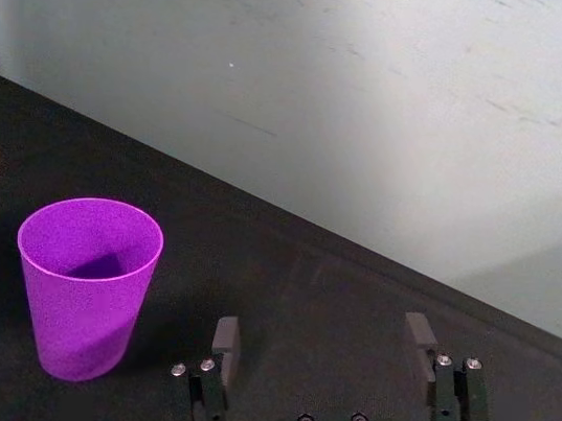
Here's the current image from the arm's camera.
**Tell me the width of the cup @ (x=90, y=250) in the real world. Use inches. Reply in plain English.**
The width across the cup @ (x=90, y=250) works out to 2.2 inches.

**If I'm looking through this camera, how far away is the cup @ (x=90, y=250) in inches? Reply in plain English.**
The picture puts the cup @ (x=90, y=250) at a depth of 9.3 inches.

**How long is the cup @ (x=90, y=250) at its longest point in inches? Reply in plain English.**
Tip to tip, the cup @ (x=90, y=250) measures about 3.9 inches.

